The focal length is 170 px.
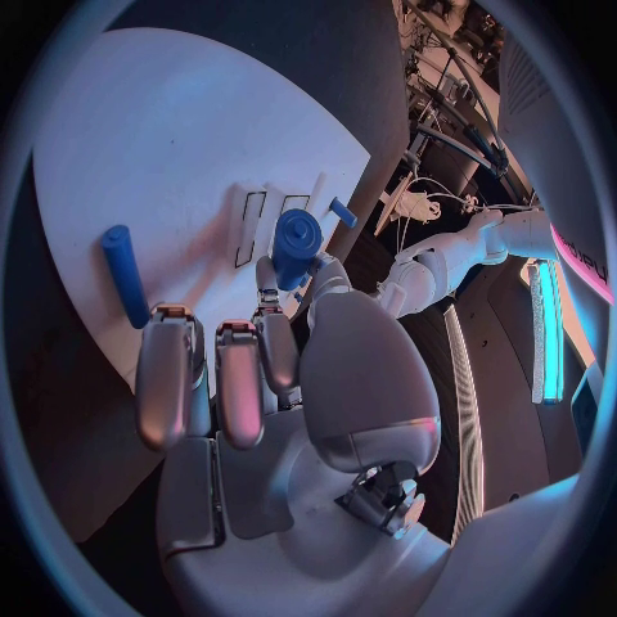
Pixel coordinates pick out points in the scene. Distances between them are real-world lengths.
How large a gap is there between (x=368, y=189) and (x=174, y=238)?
44.3 centimetres

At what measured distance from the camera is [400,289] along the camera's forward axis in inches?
11.24

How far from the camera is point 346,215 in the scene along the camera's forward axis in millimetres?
225

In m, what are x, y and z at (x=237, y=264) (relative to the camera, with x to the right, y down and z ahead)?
(-0.056, -0.029, 0.137)

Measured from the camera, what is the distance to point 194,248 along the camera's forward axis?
0.101 meters

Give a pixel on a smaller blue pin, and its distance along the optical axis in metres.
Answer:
(341, 210), 0.226 metres

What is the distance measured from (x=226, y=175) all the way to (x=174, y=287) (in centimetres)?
7.1

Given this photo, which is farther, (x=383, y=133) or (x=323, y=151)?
(x=383, y=133)

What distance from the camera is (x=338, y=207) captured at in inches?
8.97

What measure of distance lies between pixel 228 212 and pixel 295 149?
2.78 inches

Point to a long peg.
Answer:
(125,271)

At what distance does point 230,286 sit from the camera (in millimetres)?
163

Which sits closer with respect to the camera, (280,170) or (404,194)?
(280,170)

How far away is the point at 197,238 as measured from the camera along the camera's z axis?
0.323 ft

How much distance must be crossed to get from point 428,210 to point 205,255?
189.5cm

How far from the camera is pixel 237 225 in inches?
4.48

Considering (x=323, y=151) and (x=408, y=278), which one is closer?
(x=323, y=151)

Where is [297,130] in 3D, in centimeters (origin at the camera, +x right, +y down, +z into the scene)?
(-0.5, -11.3, 10.9)

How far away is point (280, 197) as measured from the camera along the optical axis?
124 millimetres
